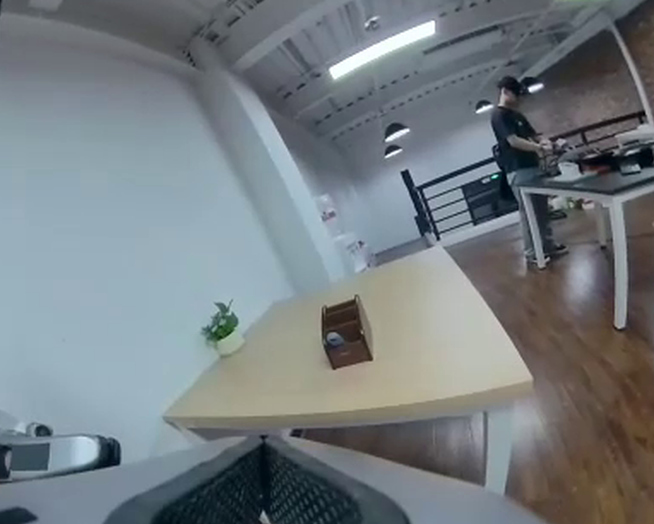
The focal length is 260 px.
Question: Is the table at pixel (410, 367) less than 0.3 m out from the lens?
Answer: no

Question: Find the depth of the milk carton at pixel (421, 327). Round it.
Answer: I can't answer that: there isn't a milk carton in the photo.

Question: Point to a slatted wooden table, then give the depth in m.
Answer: The camera can't see the slatted wooden table from here.

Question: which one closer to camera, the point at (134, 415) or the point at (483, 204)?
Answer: the point at (134, 415)

